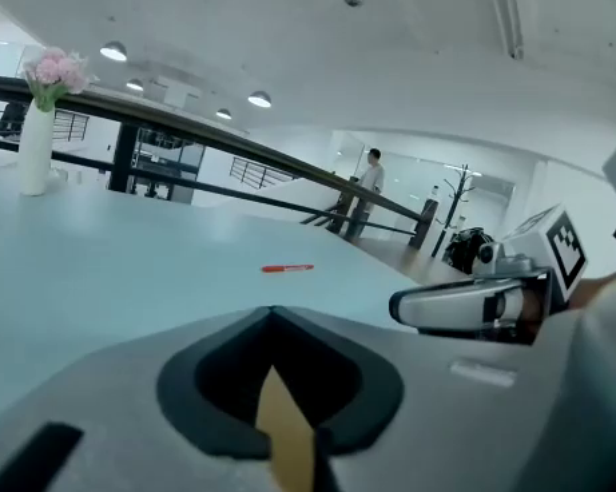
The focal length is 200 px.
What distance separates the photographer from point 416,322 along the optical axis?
0.143 meters

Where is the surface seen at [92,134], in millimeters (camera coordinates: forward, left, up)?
(3150, 6021, 2987)

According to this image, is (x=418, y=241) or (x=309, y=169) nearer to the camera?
(x=309, y=169)

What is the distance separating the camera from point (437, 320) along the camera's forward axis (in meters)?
0.135

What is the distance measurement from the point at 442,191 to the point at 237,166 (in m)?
6.093

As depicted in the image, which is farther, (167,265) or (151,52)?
(151,52)

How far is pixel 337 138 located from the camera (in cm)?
433.7

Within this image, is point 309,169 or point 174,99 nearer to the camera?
point 309,169

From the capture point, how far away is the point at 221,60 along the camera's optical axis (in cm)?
323.6

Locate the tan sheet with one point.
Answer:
(287, 440)

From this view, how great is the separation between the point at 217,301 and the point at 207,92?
6851 millimetres

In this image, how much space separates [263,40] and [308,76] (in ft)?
4.407

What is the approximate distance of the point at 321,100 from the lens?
12.551ft

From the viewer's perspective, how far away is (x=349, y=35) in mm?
2372

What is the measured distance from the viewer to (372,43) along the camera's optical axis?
2.468 m

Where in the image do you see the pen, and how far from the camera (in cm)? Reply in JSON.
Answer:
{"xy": [287, 268], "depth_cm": 42.5}

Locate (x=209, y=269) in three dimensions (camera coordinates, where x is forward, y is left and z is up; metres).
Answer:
(0.306, 0.158, -0.042)

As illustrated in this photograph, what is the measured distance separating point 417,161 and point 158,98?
7530mm

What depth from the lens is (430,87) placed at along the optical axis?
260.1 centimetres
